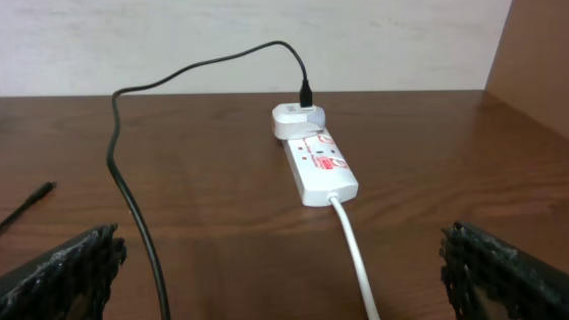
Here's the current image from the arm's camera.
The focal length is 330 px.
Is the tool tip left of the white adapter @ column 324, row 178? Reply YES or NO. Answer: YES
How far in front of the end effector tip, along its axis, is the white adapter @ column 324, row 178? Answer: 23.0 centimeters
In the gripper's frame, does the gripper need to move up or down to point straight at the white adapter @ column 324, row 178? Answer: down
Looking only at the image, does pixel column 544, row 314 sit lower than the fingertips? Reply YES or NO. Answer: YES
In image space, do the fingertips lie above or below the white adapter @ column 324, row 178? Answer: below
